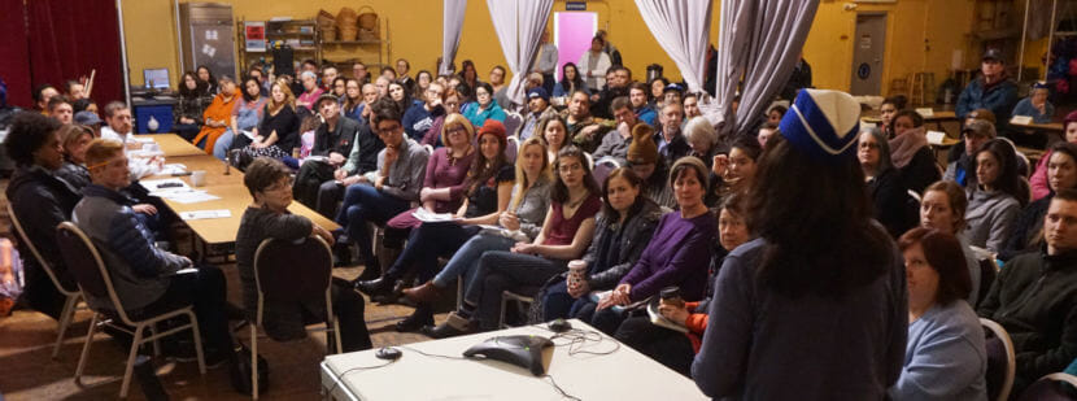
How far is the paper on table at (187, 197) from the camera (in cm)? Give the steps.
Edge pixels: (162, 196), (220, 198)
Real size ~ 35.1 cm
Size in the image = sqrt((220 - 162)**2 + (198 - 196)**2) = 58 px
Focal length ~ 850 px
Distance from the camera = focal length * real size / size in the image = 850 * 35.1 / 58 = 514.4 cm
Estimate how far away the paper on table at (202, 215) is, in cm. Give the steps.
Edge pixels: (179, 216), (231, 212)
Real size ~ 28.2 cm
Size in the image = sqrt((231 - 179)**2 + (216 - 212)**2) = 52 px
Distance from the camera = focal length * real size / size in the image = 850 * 28.2 / 52 = 461.0 cm
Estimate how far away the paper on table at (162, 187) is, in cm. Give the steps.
Edge pixels: (144, 187), (189, 184)
Real size ~ 29.0 cm
Size in the image = sqrt((189 - 144)**2 + (187 - 184)**2) = 45 px
Distance from the camera = focal length * real size / size in the image = 850 * 29.0 / 45 = 547.8 cm
